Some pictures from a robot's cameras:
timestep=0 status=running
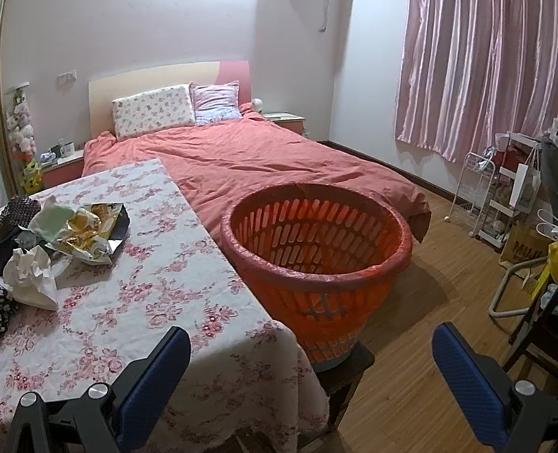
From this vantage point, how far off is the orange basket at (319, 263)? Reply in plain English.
About 561mm.

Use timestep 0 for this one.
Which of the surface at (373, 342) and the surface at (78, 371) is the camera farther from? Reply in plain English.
My answer is the surface at (373, 342).

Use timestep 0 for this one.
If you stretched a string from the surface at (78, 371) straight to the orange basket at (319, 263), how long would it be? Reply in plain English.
It's about 458mm.

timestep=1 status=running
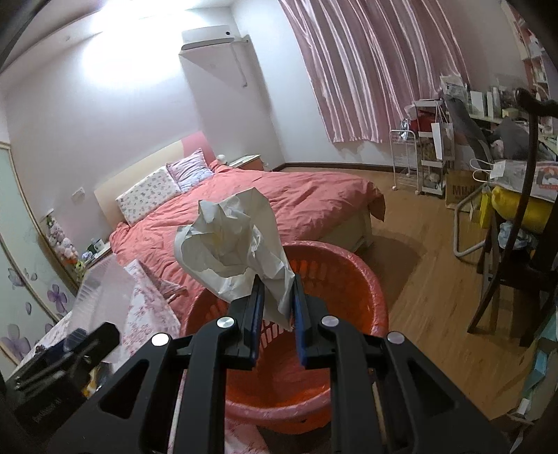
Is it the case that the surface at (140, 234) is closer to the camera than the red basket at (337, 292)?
no

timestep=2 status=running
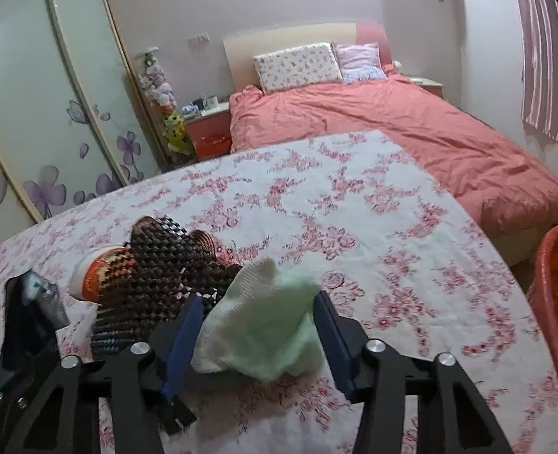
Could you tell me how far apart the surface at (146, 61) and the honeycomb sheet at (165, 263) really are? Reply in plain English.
It comes to 2208mm.

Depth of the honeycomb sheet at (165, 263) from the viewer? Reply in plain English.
Roughly 141mm from the viewpoint.

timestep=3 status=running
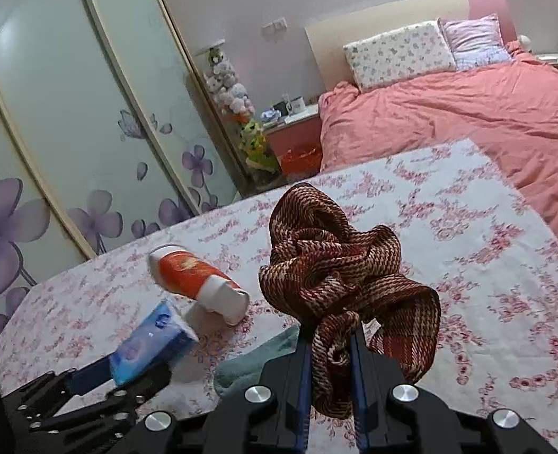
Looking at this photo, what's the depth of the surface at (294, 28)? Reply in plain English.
I'd say 1975mm.

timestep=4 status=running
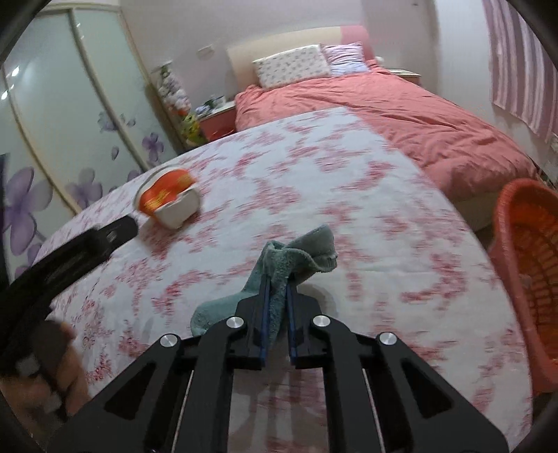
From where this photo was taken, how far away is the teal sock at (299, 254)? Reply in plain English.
I'd estimate 112mm.

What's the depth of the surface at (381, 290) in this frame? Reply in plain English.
127mm or so.

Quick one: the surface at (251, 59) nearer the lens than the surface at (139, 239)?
no

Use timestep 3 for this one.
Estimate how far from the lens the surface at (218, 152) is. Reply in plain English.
It's 2379mm away.

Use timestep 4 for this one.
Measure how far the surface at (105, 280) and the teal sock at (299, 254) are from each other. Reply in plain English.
Looks like 254mm.

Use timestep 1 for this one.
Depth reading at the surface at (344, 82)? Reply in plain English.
I'd estimate 1803mm.

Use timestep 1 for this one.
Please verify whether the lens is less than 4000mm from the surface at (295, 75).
yes

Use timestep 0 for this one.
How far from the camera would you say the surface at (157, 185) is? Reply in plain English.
It's about 485mm away.

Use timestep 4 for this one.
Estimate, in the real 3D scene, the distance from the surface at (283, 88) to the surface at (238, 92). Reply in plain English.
I'd say 578mm.

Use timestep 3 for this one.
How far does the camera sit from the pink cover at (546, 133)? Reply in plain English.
770mm.

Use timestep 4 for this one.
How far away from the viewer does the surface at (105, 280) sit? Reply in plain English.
Depth: 201mm.

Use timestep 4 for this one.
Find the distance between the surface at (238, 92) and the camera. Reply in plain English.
Roughly 1856mm.

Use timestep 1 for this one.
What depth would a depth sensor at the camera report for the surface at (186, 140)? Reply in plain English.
Somewhere near 2172mm.

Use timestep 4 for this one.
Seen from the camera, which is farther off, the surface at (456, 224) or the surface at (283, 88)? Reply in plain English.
I think the surface at (283, 88).

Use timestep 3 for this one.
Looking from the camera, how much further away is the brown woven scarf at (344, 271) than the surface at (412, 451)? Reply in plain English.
That's about 77mm.

